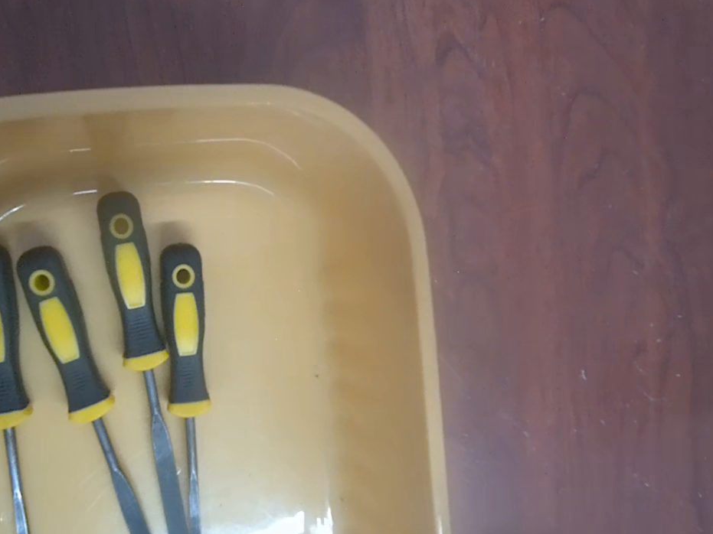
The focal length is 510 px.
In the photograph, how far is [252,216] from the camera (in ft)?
0.691

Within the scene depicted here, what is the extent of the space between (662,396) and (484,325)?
0.117 m

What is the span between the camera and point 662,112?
30.2 centimetres

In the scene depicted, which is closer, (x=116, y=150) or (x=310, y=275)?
(x=116, y=150)

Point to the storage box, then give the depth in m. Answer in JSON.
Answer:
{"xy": [430, 358], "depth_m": 0.170}

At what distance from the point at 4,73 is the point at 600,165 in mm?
275

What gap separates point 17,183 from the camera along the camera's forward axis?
0.165 meters

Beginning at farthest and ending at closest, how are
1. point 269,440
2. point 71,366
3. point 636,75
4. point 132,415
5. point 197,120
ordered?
point 636,75 → point 269,440 → point 132,415 → point 71,366 → point 197,120

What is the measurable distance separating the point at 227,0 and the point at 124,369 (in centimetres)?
14.7

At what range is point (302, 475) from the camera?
0.734 ft

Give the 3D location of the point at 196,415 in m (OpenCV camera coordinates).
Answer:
(-0.064, 0.055, 0.195)

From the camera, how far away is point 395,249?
17.4 centimetres

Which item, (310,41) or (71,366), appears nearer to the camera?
(71,366)

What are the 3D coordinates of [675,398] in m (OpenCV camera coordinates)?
(0.166, 0.066, 0.314)

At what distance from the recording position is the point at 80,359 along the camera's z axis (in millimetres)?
173

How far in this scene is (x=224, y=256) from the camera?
20.6 centimetres

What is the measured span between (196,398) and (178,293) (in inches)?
1.57

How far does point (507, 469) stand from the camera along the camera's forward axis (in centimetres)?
27.1
